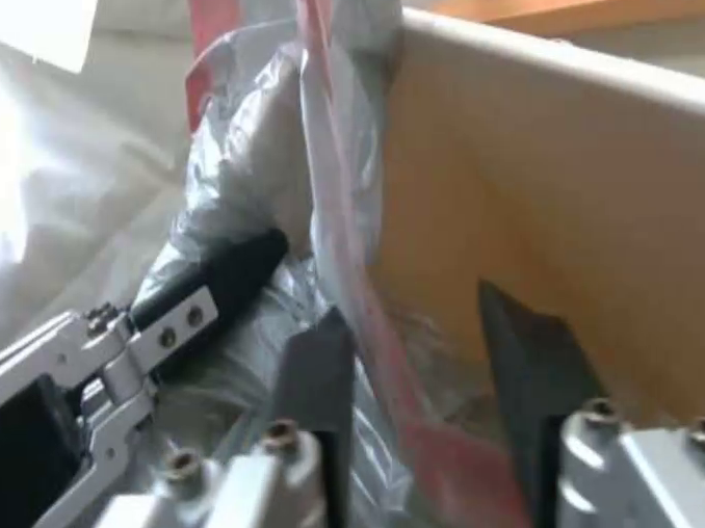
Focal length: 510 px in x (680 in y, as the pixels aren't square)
> depth from camera for the surface at 60,163
Tell me briefly.
It's roughly 0.377 m from the lens.
> I'd like to know the distance between the surface at 60,163 and the surface at 4,142. Tell me briefly.
The distance is about 0.035 m.
> Give the depth of the surface at 201,314 relative to the camera. Tell me briefly.
About 0.191 m.
